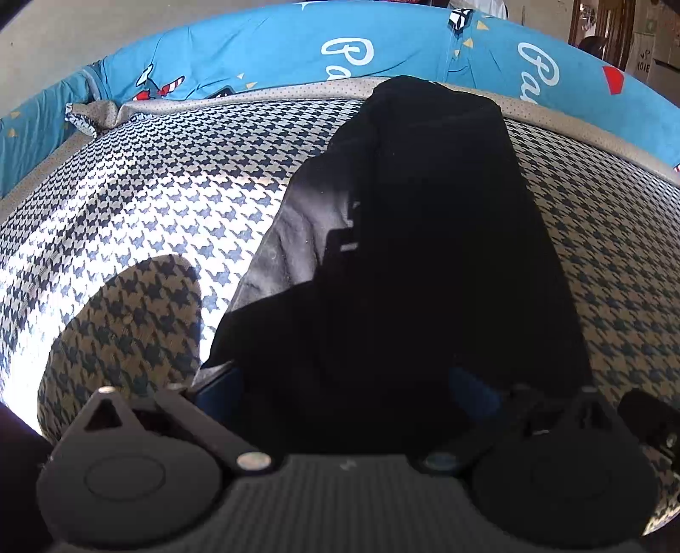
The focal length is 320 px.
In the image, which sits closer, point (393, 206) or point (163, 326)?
point (163, 326)

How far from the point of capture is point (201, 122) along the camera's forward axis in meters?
0.384

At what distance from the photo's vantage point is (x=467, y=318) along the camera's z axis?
0.567 feet

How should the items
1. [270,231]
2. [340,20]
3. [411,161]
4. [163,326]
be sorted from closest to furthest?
[163,326]
[270,231]
[411,161]
[340,20]

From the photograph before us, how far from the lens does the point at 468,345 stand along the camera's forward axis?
0.162m

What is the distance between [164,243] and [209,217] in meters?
0.044

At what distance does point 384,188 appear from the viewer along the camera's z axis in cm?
23.9

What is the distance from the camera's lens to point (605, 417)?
6.5 centimetres

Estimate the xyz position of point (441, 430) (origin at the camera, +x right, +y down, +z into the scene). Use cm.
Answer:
(4.3, 6.3, 13.2)

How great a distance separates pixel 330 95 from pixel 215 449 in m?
0.490

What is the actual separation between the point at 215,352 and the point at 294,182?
133mm

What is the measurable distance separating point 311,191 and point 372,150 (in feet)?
0.249

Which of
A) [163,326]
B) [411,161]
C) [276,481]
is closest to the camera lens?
[276,481]

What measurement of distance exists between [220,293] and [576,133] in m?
0.559

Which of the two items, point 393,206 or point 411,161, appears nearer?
point 393,206

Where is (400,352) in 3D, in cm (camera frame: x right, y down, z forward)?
(2.7, 3.0, 16.0)

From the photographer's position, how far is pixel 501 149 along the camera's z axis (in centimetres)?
28.1

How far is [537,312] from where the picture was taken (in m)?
0.171

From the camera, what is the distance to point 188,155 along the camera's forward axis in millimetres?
322

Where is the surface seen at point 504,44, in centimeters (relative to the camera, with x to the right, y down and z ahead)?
(25.1, -39.7, 33.9)

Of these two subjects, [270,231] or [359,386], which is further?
[270,231]

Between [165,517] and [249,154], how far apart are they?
13.38 inches

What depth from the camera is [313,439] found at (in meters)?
0.132
